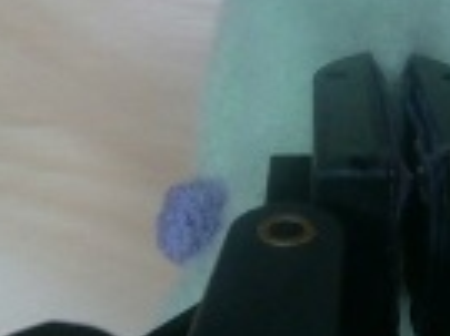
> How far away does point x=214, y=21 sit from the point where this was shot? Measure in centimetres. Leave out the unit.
19.7
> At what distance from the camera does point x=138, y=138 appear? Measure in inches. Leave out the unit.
7.6
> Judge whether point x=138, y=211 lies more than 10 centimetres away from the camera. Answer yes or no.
Yes.
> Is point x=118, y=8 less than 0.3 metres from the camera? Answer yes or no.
Yes.
